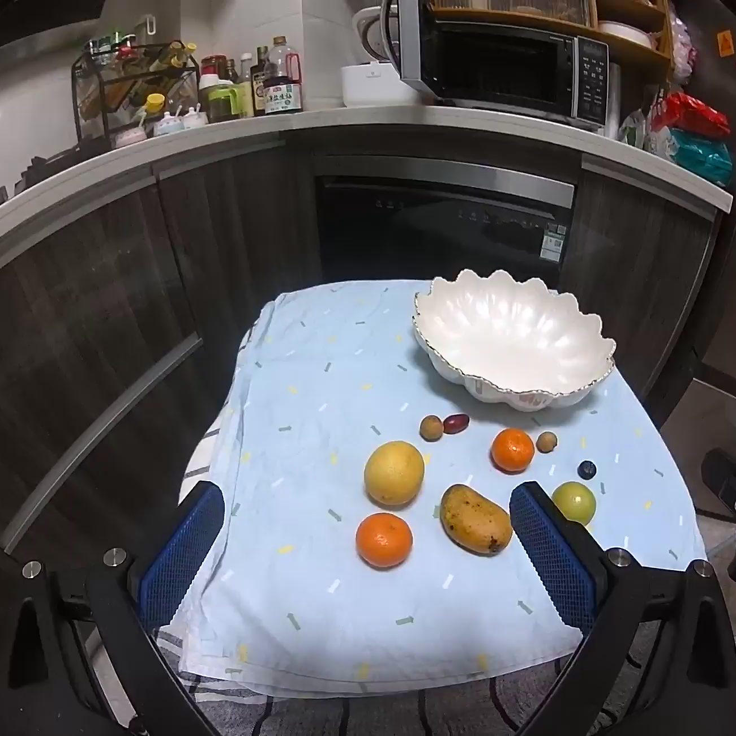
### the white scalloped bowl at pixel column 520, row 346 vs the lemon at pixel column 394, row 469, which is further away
The white scalloped bowl

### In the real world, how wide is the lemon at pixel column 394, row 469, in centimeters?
5 cm

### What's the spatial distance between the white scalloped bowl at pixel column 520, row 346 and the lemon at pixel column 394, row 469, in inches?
12 in

